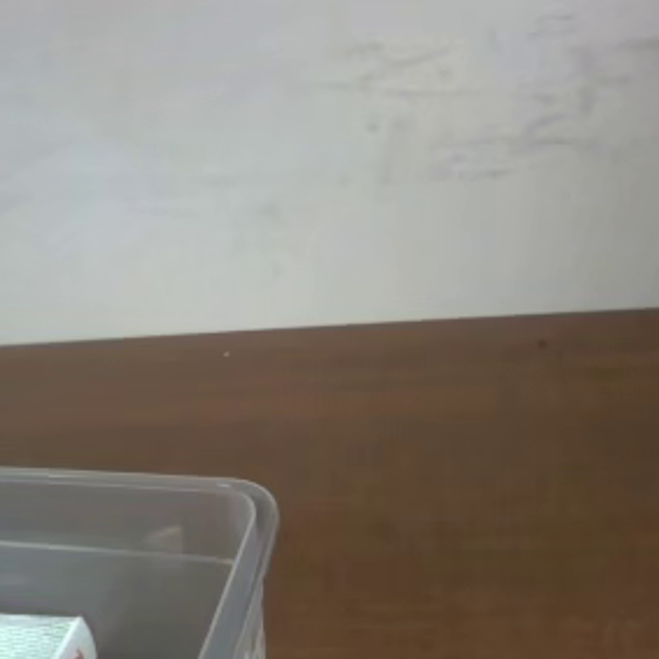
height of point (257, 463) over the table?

roughly 0.0 cm

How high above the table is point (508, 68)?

roughly 18.5 cm

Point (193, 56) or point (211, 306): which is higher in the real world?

point (193, 56)

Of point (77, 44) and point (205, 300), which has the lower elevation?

point (205, 300)

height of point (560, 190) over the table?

roughly 9.8 cm

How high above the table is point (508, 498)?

roughly 0.0 cm

